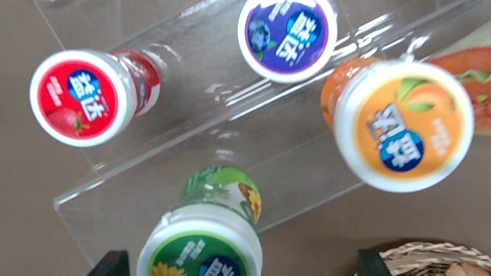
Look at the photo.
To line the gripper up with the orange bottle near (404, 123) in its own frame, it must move 5.2 cm up.
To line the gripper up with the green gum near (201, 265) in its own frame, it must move 1.1 cm down.
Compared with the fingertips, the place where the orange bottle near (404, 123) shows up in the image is higher.
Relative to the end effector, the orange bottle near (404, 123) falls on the right.
